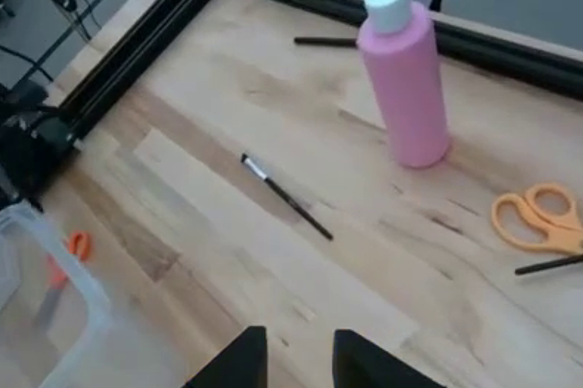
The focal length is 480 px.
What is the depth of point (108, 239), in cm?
56.4
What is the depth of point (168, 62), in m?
0.662
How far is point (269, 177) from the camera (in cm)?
49.6
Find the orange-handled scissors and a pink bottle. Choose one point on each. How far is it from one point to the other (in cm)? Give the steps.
Orange-handled scissors: pixel (568, 239), depth ≈ 34.5 cm
Pink bottle: pixel (397, 33), depth ≈ 31.3 cm
Difference across the image ≈ 19.0 cm
Depth difference = 34.5 - 31.3 = 3.2 cm
Distance = √(difference across the image² + depth difference²) = √(19.0² + 3.2²) = 19.3 cm
